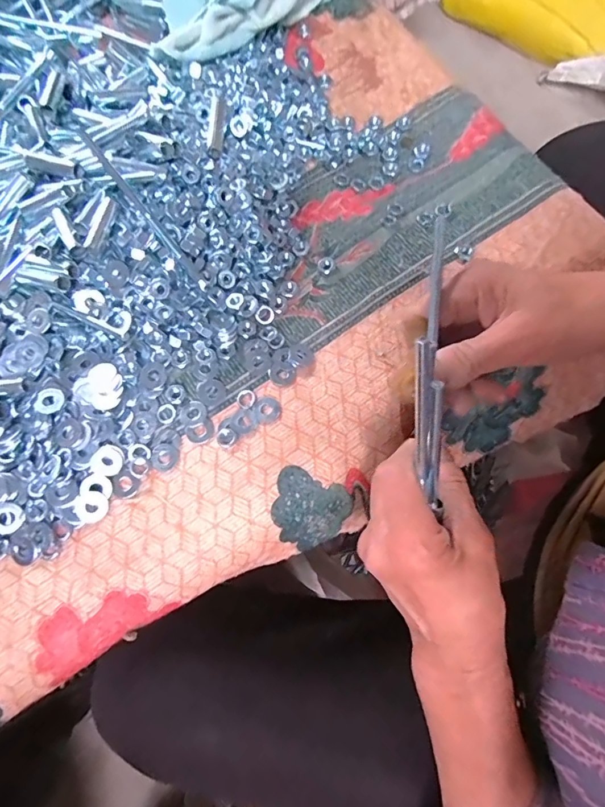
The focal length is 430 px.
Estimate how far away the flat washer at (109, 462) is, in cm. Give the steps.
Edge pixels: (89, 461), (123, 461)
Actual size ≈ 2.2 cm
Size in the image = 123 − 89 = 34 px
Distance = focal length × actual size / size in the image = 430 × 2.2 / 34 = 27.8 cm
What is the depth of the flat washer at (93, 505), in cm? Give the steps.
Edge pixels: (73, 507), (108, 507)
Actual size ≈ 2.2 cm
Size in the image = 108 − 73 = 35 px
Distance = focal length × actual size / size in the image = 430 × 2.2 / 35 = 27.0 cm
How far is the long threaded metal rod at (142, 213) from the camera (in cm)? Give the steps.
Edge pixels: (79, 132), (198, 281)
Actual size ≈ 13.7 cm
Size in the image = √((198 − 79)² + (281 − 132)²) = 191 px
Distance = focal length × actual size / size in the image = 430 × 13.7 / 191 = 30.8 cm
